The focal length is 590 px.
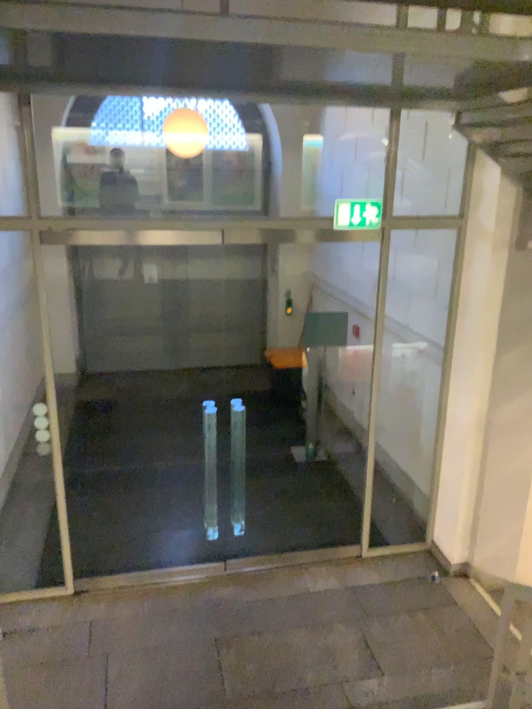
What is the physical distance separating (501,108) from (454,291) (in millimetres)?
1649

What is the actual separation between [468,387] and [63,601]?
3.62 meters

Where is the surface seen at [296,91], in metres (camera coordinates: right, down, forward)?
(0.16, -1.31, 3.04)

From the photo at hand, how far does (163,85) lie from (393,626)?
4.04m

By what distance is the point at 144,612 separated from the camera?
182 inches

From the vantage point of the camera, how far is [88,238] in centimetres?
418

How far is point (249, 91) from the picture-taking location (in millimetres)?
3088

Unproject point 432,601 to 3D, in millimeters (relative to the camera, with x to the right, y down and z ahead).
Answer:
(1344, 2044, 4770)

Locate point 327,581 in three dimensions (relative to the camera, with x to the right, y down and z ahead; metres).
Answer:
(0.52, 1.97, 4.97)

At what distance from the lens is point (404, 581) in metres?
4.98

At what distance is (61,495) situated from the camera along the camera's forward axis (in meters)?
4.59

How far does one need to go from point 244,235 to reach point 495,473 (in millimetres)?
2774

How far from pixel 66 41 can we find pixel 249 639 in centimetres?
399

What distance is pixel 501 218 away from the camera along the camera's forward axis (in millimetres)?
4281

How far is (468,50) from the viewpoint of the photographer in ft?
7.97

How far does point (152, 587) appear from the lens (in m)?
4.87

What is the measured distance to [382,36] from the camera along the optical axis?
2387 mm

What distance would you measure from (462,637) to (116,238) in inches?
153
